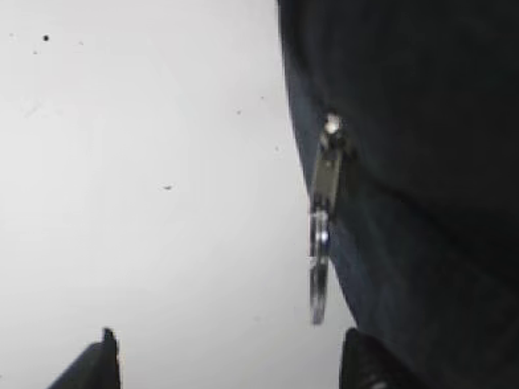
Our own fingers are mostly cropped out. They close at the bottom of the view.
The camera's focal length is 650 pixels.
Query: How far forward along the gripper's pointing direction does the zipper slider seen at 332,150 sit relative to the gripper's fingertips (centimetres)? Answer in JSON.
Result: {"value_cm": 1.0}
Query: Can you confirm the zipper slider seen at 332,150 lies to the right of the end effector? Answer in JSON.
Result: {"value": true}
